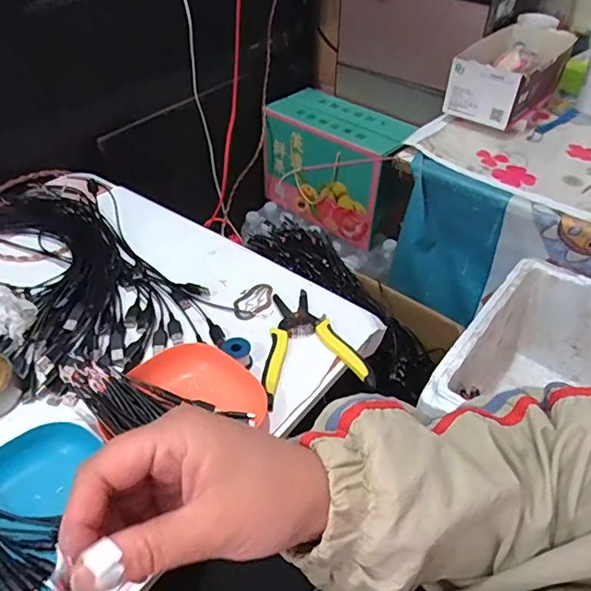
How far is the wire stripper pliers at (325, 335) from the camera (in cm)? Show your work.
Edge pixels: (272, 296), (272, 410)
Actual size across the view ≈ 12.5 cm
Apparent size = 410 - 296 = 114 px
Focal length ≈ 520 px
Distance from the camera = focal length * actual size / apparent size = 520 * 12.5 / 114 = 57.0 cm
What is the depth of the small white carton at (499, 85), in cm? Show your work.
Edge pixels: (526, 23), (493, 129)
Actual size across the view ≈ 20.2 cm
Apparent size = sqrt((526 - 493)^2 + (129 - 23)^2) = 111 px
Distance from the camera = focal length * actual size / apparent size = 520 * 20.2 / 111 = 94.6 cm
